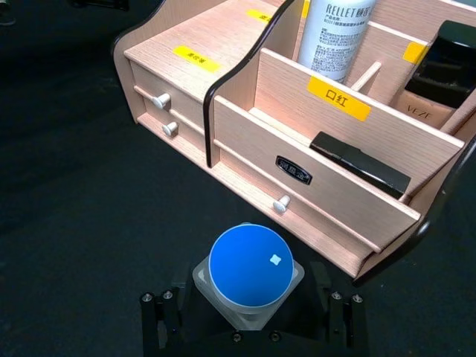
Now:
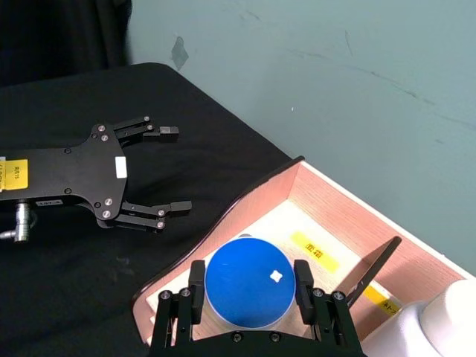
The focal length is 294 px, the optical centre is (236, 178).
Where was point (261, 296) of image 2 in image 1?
moved
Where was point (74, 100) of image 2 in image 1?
out of view
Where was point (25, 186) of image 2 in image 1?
out of view
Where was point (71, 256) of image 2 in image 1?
[61, 82]
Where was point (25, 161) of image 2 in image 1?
out of view
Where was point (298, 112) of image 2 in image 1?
out of view
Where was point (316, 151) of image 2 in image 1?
out of view
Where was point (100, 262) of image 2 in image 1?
[88, 83]
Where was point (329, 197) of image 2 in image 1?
out of view
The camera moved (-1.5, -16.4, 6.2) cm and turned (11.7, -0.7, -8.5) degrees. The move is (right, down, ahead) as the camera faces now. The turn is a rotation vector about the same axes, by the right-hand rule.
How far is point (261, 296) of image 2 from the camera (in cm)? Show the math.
Same point in image 1: it moved, so can't triangulate
Depth ≈ 15.1 cm
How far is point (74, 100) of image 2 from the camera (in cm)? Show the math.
Same point in image 1: out of view, so can't triangulate
Depth ≈ 56.2 cm
